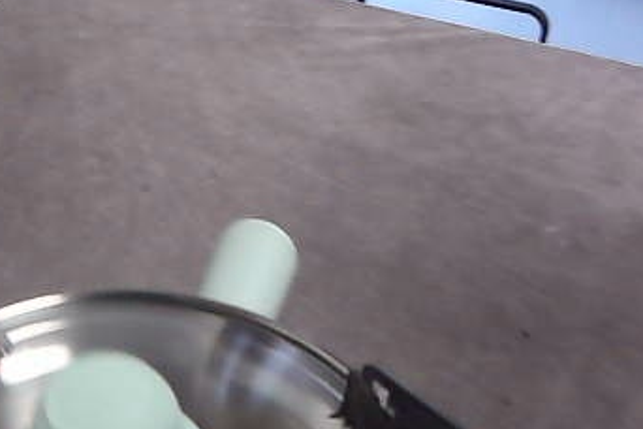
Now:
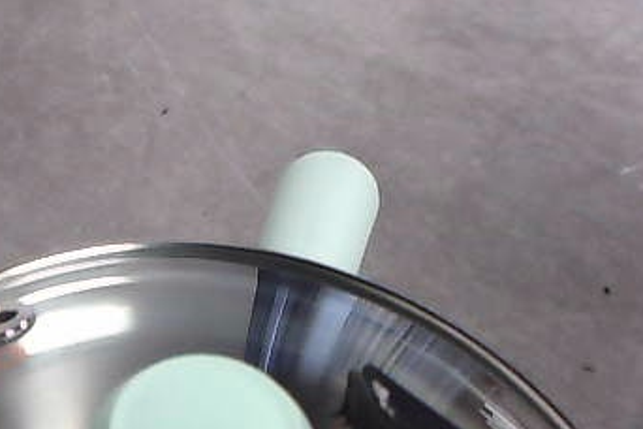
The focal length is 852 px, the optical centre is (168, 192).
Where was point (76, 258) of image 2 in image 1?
[47, 304]
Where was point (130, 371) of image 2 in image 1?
hidden
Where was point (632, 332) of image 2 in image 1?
[545, 368]
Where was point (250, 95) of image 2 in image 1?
[221, 172]
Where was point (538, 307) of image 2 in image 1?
[464, 349]
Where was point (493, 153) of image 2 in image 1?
[432, 217]
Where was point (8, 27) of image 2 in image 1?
[9, 119]
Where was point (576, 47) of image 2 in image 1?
[511, 122]
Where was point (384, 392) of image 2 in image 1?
on the gripper
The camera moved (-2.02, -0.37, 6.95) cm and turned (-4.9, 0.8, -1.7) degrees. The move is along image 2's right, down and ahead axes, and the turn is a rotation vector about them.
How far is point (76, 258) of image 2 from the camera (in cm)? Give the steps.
Match in image 1: (47, 304)
Lens distortion: small
Corrected for the turn = (47, 304) rotated by (4.9, -0.8, 1.7) degrees = (34, 227)
Shift in x = 34 - 76 = -42 px
Pixels from centre = 34 - 168 = -134 px
Depth = (focal length * move right - pixels from centre * move ahead) / shift = (852 * (-2.02) - (-134) * 6.95) / (-42) = (-1721.04 - (-931.3)) / (-42) = -789.74 / (-42) = 18.8 cm
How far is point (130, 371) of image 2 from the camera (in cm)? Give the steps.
Match in image 1: hidden, so can't triangulate
Depth ~ 17.8 cm
